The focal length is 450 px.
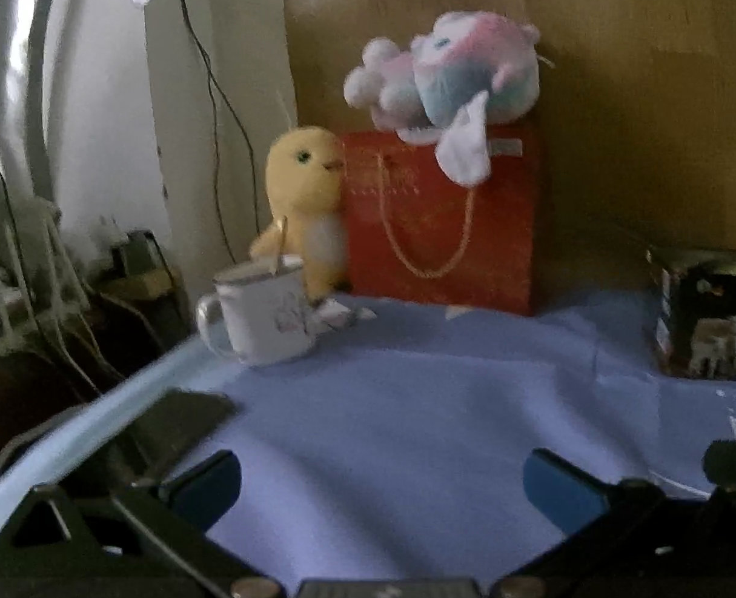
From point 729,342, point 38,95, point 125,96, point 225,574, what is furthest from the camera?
point 38,95

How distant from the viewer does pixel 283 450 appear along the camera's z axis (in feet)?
0.890

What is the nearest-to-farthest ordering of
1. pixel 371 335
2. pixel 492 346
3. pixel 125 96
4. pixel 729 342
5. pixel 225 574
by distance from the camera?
1. pixel 225 574
2. pixel 729 342
3. pixel 492 346
4. pixel 371 335
5. pixel 125 96

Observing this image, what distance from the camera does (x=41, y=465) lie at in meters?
0.267

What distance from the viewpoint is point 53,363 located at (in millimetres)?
486

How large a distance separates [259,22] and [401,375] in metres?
0.611

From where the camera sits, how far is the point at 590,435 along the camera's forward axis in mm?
237

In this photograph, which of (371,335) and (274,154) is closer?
(371,335)

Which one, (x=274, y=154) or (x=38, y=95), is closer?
(x=274, y=154)

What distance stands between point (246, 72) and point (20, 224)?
16.66 inches

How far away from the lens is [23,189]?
766 mm

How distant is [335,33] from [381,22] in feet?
0.239

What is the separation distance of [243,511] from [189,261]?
0.521 meters

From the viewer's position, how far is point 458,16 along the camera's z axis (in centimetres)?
43.5

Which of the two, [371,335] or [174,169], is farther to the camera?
[174,169]

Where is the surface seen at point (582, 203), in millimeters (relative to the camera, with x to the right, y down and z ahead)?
(260, -123, 502)

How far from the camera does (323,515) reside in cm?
20.8

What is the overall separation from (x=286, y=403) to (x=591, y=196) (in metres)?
0.426

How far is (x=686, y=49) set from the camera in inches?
14.66

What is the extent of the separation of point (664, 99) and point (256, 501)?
573 mm

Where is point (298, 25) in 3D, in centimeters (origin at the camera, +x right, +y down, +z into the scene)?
(-10.7, -41.8, 58.8)

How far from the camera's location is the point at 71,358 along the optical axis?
48.9 centimetres

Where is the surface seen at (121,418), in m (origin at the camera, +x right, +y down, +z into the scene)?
(-0.207, 0.094, 0.326)
